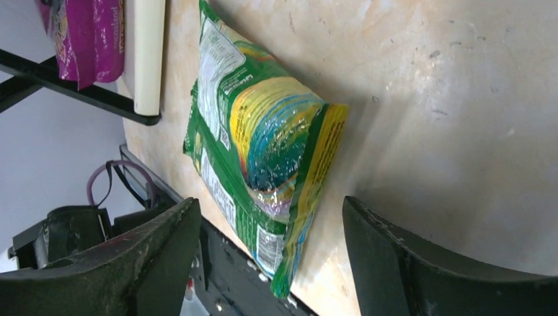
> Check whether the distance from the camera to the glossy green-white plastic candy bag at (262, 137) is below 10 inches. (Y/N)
Y.
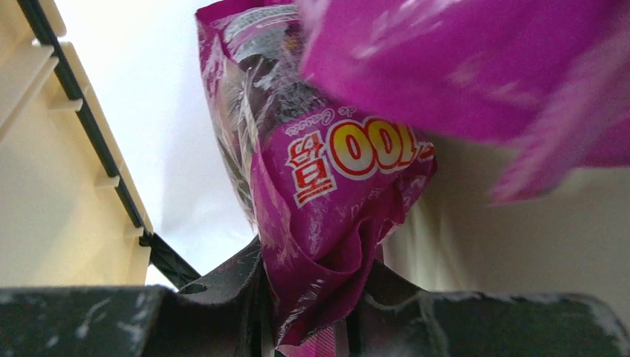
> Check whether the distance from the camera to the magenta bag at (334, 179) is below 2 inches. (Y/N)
N.
